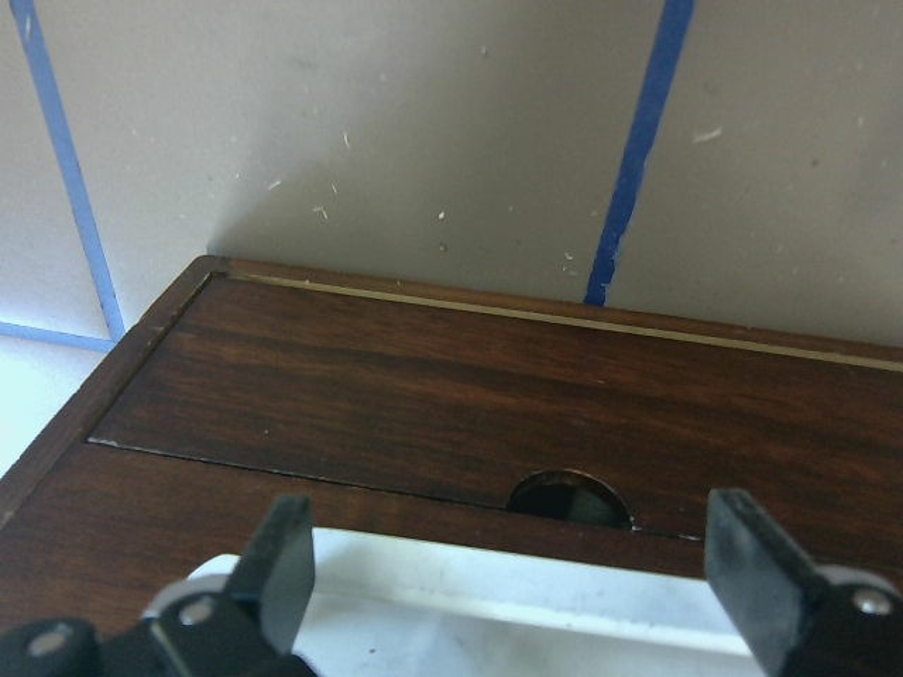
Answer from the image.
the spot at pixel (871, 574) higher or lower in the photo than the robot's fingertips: Lower.
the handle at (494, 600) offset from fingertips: Left: 0 centimeters, down: 4 centimeters and forward: 1 centimeter.
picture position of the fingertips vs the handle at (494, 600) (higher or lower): Higher.
